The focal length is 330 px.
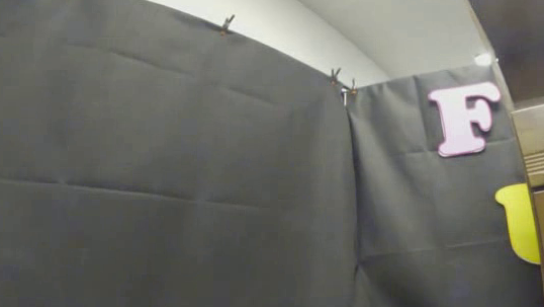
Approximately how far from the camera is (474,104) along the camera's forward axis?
110.7 centimetres

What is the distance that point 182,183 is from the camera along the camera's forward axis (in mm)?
809

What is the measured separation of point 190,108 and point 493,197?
102.3cm

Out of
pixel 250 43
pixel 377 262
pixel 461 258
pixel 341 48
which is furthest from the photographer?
pixel 341 48

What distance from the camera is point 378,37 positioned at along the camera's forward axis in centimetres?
259.4

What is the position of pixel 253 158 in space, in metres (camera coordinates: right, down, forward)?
(-0.058, 0.016, 0.991)

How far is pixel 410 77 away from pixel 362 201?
0.693 metres

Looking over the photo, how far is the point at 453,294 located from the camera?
833 mm

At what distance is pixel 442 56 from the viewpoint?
2581 millimetres

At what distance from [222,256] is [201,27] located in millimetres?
862

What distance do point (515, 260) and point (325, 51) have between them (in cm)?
191.1

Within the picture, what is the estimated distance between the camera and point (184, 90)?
933 millimetres

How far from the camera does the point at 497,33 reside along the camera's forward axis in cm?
72.8

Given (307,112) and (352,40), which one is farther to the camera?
(352,40)

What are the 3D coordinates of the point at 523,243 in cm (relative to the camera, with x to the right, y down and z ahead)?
(78.0, 30.6, 75.2)

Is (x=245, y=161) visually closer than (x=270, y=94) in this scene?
Yes

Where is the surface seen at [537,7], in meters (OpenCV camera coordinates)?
(0.639, -0.516, 0.586)

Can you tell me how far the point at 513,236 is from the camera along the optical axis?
786 mm

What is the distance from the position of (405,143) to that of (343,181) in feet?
0.986

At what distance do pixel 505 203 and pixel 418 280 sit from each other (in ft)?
1.415

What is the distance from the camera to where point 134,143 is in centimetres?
77.2

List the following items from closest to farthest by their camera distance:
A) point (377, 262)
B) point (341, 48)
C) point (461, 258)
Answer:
point (461, 258)
point (377, 262)
point (341, 48)
